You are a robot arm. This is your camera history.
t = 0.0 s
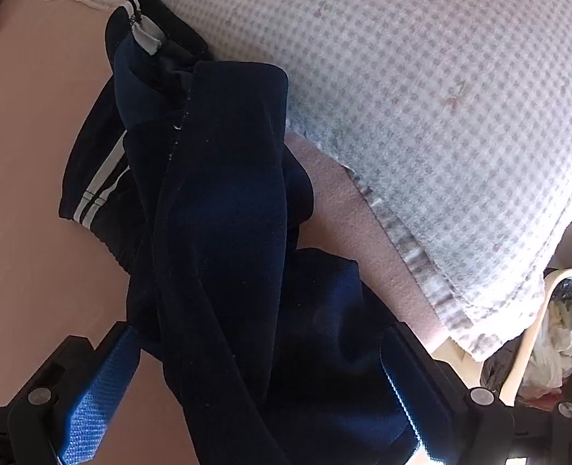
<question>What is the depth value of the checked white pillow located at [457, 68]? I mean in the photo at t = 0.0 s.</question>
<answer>11.2 cm, roughly.</answer>
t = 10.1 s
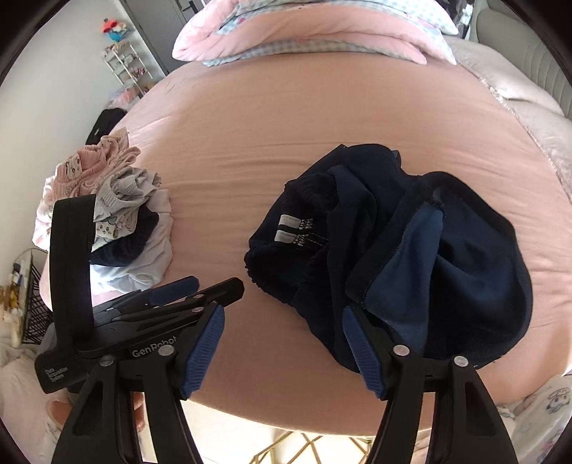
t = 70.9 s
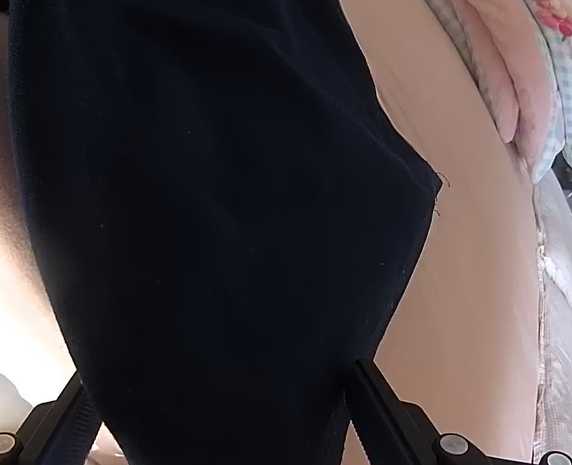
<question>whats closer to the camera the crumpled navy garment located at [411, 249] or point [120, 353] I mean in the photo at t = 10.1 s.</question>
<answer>Point [120, 353] is closer.</answer>
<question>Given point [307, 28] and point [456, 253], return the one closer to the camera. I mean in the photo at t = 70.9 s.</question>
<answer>It looks like point [307, 28] is nearer.</answer>
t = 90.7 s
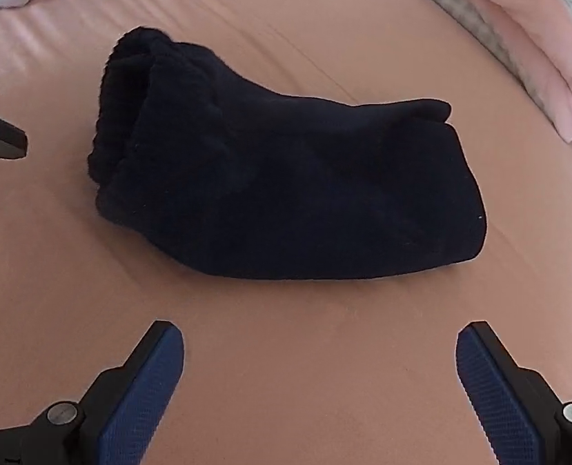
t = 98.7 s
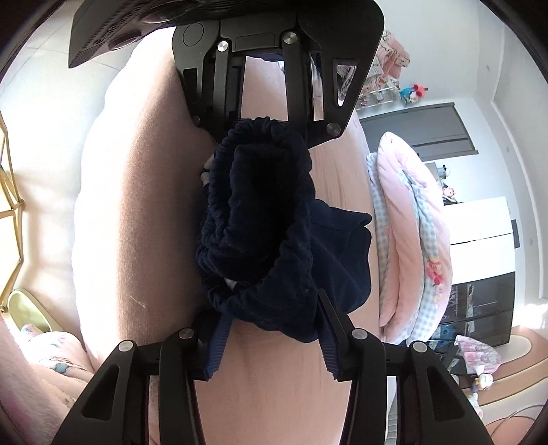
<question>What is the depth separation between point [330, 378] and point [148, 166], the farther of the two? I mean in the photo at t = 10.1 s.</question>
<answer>I'd say 22.7 cm.</answer>
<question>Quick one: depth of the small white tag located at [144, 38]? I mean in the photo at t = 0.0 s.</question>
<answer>About 16.5 cm from the camera.</answer>
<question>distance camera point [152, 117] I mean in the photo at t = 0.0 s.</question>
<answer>Roughly 15.8 cm from the viewpoint.</answer>
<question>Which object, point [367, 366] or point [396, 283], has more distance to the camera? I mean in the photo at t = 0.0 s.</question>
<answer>I think point [396, 283].</answer>
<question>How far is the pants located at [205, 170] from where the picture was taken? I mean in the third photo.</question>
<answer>Estimated at 11.2 cm.</answer>
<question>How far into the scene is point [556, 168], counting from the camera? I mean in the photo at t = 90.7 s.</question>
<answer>Estimated at 53.3 cm.</answer>
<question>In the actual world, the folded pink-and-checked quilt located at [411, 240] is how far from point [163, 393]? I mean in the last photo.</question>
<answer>Around 86.9 cm.</answer>
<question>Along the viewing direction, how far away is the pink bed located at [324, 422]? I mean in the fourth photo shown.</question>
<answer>Close to 18.7 cm.</answer>
